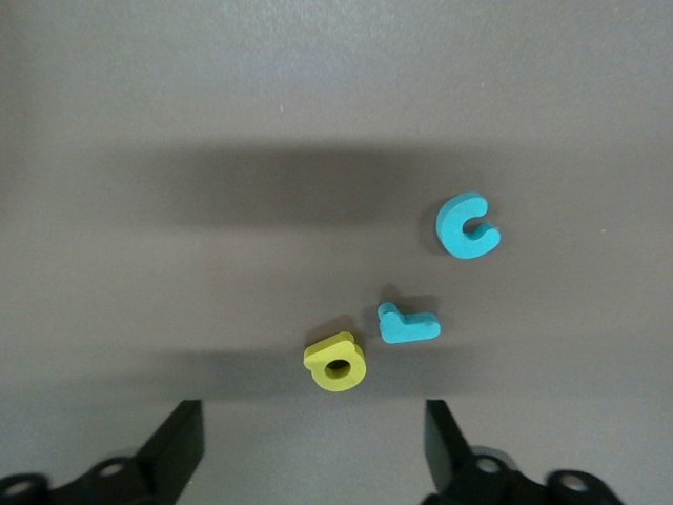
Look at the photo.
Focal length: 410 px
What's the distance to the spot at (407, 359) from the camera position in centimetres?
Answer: In this image, the depth of the spot at (407, 359) is roughly 18.9 centimeters.
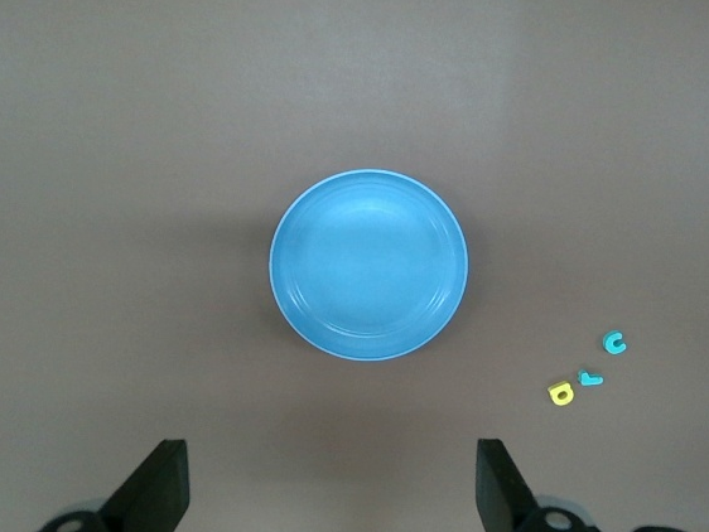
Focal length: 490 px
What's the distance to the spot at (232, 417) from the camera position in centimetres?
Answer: In this image, the depth of the spot at (232, 417) is roughly 55.7 centimeters.
